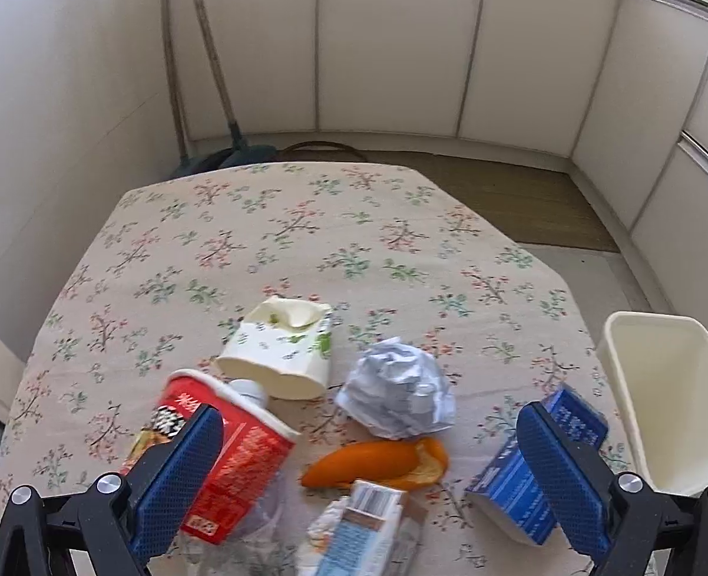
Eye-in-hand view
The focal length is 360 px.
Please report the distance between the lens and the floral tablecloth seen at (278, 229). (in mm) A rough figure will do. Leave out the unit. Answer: 402
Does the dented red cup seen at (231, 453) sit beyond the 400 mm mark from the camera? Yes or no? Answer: no
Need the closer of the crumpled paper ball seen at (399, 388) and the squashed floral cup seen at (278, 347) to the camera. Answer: crumpled paper ball
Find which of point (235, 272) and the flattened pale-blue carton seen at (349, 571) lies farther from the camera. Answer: point (235, 272)
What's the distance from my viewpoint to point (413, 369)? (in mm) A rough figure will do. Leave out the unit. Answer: 217
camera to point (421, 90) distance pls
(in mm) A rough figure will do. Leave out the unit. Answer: 890
